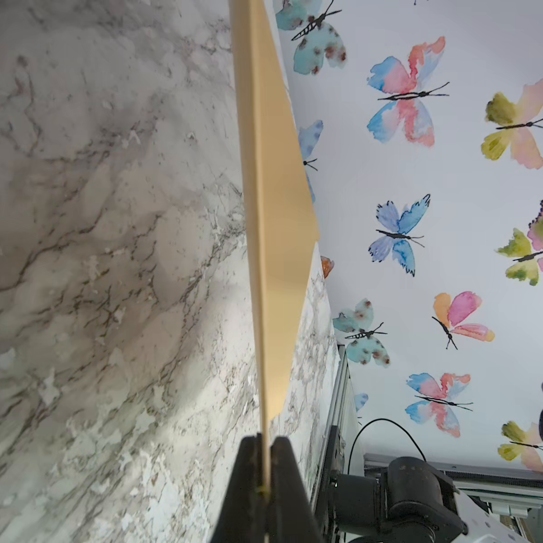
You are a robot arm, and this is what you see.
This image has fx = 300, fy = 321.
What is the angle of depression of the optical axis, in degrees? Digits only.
21

